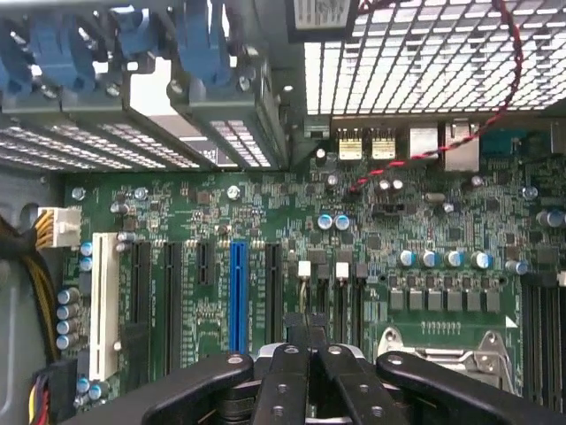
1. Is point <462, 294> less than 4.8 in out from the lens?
no
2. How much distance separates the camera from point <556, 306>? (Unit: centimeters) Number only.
18.9
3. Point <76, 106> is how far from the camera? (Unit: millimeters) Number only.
107
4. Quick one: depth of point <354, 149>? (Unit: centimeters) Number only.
19.1
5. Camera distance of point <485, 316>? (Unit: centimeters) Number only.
19.5
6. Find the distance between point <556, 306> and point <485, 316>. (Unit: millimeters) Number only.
37
